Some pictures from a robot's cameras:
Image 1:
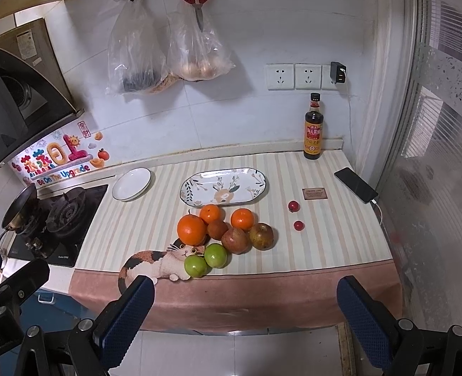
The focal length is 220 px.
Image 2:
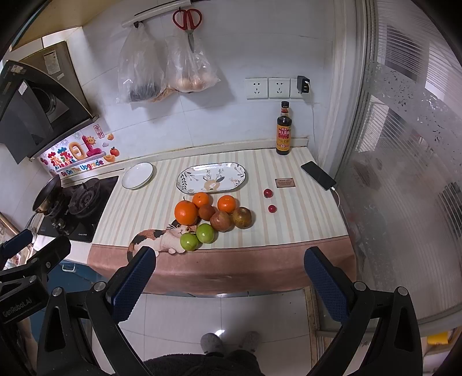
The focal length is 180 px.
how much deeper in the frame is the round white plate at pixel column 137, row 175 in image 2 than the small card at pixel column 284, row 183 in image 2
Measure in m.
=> by 0.133 metres
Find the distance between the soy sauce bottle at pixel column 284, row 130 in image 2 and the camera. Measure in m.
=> About 0.677 metres from the camera.
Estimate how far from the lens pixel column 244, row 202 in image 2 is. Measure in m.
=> That's 0.635 metres.
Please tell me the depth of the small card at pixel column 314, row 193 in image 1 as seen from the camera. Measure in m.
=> It's roughly 0.652 metres from the lens.
